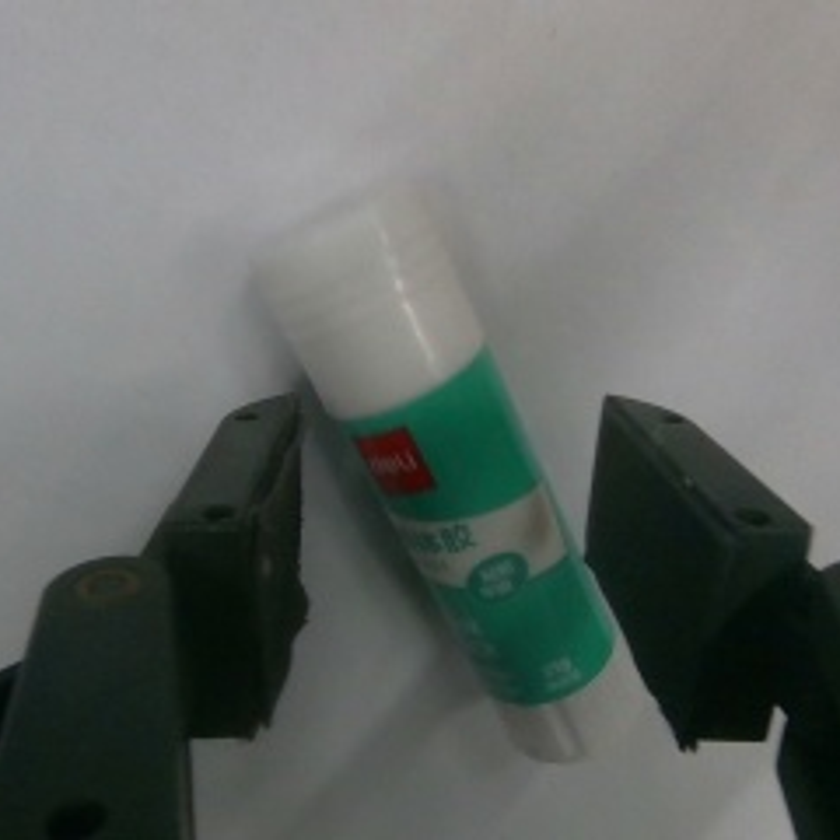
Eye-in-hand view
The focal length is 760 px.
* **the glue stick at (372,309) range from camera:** 98 mm
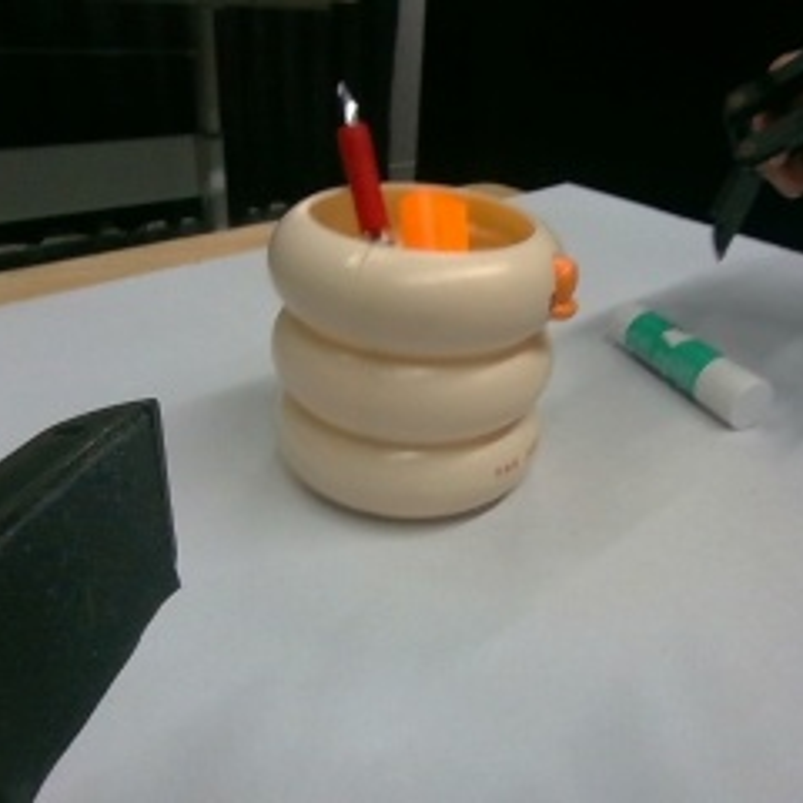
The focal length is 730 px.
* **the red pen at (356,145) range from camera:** 262 mm
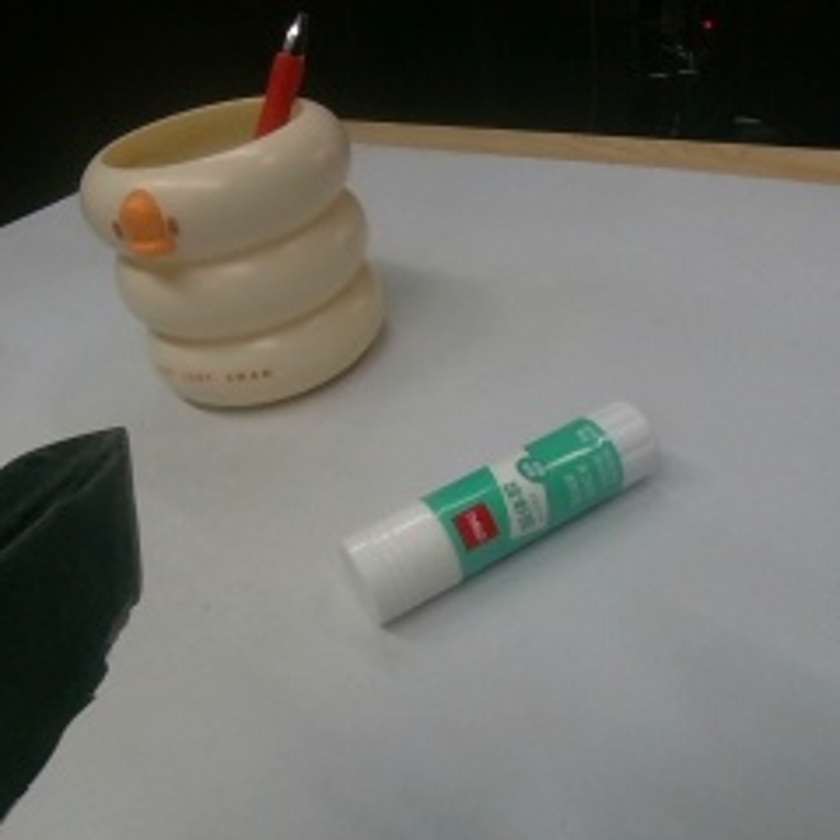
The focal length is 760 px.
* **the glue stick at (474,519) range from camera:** 206 mm
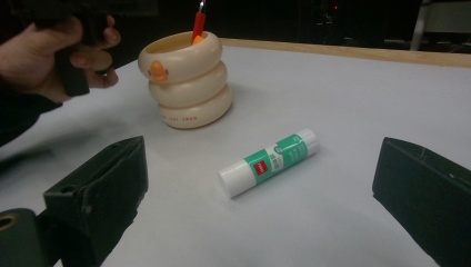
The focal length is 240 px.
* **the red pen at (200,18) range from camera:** 293 mm
